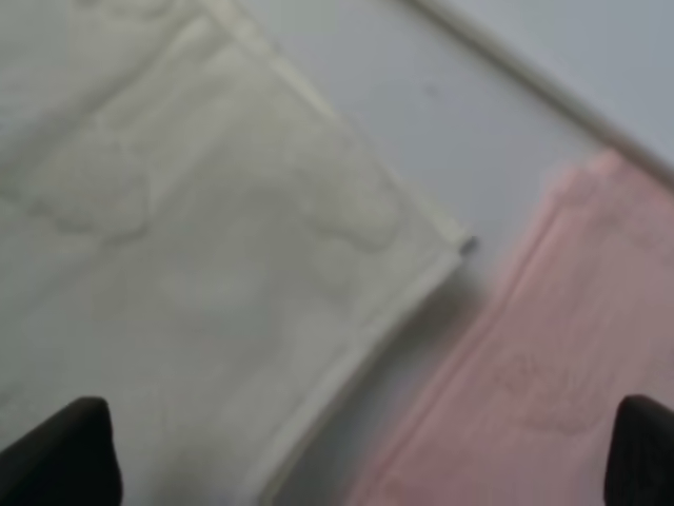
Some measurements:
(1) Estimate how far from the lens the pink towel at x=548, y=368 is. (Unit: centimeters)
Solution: Around 19.4 centimeters.
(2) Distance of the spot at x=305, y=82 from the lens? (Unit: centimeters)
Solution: Looks like 18.8 centimeters.
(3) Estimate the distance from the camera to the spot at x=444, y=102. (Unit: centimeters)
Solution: It's 19.7 centimeters away.
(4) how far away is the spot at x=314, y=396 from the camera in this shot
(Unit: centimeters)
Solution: 18.0 centimeters from the camera.
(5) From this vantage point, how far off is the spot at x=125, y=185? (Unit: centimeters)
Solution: 17.4 centimeters.
